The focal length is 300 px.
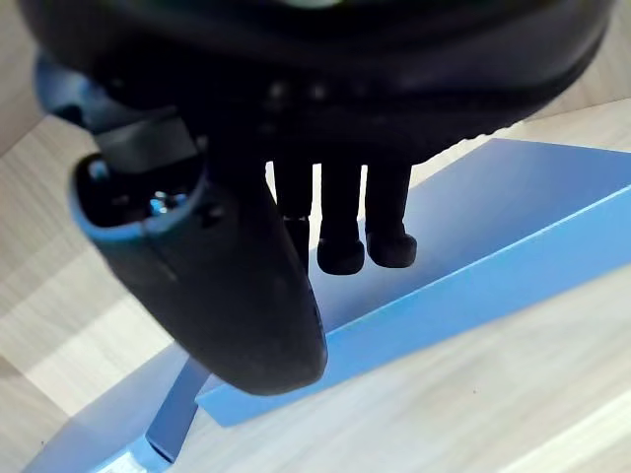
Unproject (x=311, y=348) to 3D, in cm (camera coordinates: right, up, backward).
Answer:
(-0.3, -3.1, -8.5)

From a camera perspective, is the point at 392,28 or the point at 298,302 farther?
the point at 298,302

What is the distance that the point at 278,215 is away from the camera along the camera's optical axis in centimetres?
6.8

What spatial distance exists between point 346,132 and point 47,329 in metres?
0.549

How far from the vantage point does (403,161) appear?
0.280 ft

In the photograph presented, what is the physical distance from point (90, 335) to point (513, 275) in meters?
0.519

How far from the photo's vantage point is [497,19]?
4.2cm

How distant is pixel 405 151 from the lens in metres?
0.073

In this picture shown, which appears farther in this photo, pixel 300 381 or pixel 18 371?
pixel 18 371

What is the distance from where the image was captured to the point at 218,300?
0.062 m

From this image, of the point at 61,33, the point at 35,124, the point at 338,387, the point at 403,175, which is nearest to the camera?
the point at 61,33

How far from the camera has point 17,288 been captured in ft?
1.309

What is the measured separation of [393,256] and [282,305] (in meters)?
0.067

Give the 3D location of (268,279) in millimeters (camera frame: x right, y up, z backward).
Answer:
(-12, -9, -66)

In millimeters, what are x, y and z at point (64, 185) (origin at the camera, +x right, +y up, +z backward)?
(-340, 72, -390)

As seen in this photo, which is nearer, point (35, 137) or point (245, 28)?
point (245, 28)

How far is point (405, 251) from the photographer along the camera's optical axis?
0.124m

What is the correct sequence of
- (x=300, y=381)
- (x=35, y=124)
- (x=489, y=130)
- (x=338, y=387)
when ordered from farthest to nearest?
(x=35, y=124) → (x=338, y=387) → (x=300, y=381) → (x=489, y=130)

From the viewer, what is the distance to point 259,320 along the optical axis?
0.070 meters

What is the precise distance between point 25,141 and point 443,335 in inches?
21.04

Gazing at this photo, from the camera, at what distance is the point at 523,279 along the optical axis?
6.30 inches

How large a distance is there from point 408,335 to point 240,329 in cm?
13.8

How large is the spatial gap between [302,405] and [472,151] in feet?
1.181
